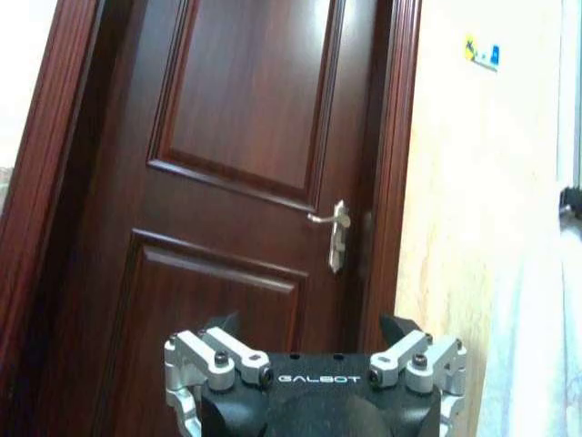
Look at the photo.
From the dark door at (245, 182) to the surface at (235, 177) it is 28 millimeters.
The dark door at (245, 182) appears at a camera distance of 785 millimeters.
The z-distance from the camera to the surface at (310, 237) is 803 millimeters.
The distance between the lens and the surface at (482, 289) is 778 millimeters.
